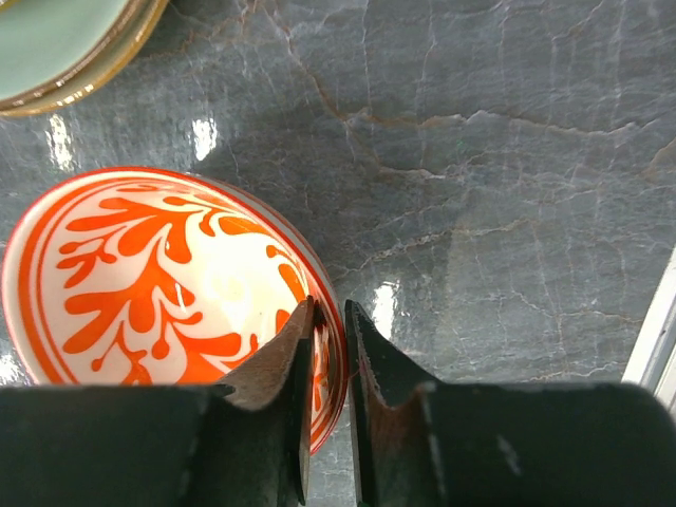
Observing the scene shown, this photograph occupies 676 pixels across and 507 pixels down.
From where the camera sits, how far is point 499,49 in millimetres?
136

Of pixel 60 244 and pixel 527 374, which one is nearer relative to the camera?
pixel 60 244

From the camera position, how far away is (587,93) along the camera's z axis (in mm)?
137

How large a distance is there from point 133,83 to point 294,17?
68mm

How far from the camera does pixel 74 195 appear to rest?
12.8cm

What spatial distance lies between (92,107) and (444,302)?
16.5cm

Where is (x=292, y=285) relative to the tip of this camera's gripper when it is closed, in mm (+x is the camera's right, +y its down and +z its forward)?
(-15, -9, 11)

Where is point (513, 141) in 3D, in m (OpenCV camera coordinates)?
(0.063, -0.040, 0.146)

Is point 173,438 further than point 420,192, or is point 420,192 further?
point 420,192

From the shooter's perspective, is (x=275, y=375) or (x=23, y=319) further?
(x=23, y=319)

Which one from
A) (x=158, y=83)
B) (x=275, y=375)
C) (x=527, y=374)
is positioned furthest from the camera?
(x=527, y=374)

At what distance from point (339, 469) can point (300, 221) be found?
13.7 centimetres

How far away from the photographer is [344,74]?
0.15 metres

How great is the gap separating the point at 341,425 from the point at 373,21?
178 millimetres

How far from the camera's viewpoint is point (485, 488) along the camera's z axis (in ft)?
0.12

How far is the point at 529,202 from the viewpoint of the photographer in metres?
0.15

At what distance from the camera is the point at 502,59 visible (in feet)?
0.45

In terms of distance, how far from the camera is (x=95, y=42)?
0.12m

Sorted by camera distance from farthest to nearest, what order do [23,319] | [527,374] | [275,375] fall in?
1. [527,374]
2. [23,319]
3. [275,375]

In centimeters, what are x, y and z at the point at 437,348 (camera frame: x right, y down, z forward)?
(4.5, 4.1, 18.1)

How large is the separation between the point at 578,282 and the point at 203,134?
15.9cm

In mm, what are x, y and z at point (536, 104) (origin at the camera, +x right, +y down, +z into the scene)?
(69, -52, 140)

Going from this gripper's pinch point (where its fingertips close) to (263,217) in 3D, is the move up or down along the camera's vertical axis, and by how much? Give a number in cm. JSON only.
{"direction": "up", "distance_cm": 3.1}

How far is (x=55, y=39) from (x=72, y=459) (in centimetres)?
13.9

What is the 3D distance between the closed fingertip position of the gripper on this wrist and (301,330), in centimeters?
3.6

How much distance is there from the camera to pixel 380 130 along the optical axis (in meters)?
0.15

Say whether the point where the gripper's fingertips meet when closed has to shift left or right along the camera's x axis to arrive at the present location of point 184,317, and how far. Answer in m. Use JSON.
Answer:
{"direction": "left", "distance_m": 0.061}
